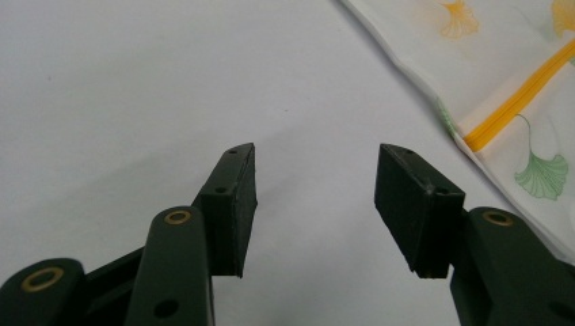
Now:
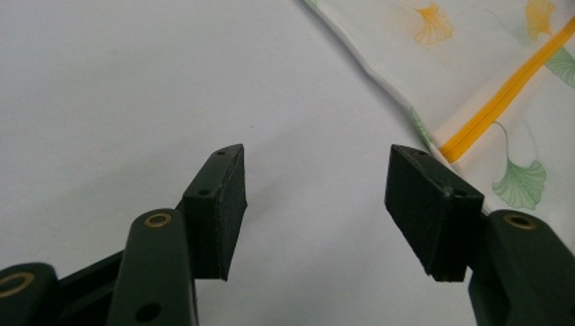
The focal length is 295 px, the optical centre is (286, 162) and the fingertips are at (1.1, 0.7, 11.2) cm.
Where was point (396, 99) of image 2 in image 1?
[422, 90]
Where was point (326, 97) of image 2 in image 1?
[353, 86]
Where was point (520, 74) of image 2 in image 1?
[544, 69]
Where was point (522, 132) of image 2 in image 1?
[545, 125]
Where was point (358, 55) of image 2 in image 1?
[386, 46]
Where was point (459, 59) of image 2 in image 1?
[484, 52]
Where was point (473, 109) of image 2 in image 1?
[497, 101]
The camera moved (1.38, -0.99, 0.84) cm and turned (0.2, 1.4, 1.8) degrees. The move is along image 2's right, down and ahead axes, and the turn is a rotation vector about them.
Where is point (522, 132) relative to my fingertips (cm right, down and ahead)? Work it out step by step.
Same point in image 1: (545, 125)
Lens distortion: small
Corrected for the turn = (545, 125) rotated by (-0.2, -1.4, -1.8) degrees = (531, 119)
Parallax in y = 119 - 132 = -13 px
Pixels from centre = 119 - 162 = -43 px
Depth = (focal length · move down - pixels from centre · move ahead) / parallax = (295 · (-0.99) - (-43) · 0.84) / (-13) = (-292.05 - (-36.12)) / (-13) = -255.93 / (-13) = 19.7 cm
Right of the camera ≈ 16.0 cm
Down from the camera ≈ -2.0 cm
From the fingertips = (right, down, depth) - fingertips = (16.0, -2.0, 19.7) - (1.1, 0.7, 11.2) = (14.9, -2.7, 8.5) cm
Between the fingers? no
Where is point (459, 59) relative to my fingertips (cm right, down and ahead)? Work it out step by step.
Same point in image 1: (484, 52)
Lens distortion: small, but the parallax is too slight for a reliable depth
Depth ≈ 21.7 cm
Right of the camera ≈ 12.9 cm
Down from the camera ≈ -7.7 cm
From the fingertips = (right, down, depth) - fingertips = (12.9, -7.7, 21.7) - (1.1, 0.7, 11.2) = (11.8, -8.4, 10.5) cm
Between the fingers? no
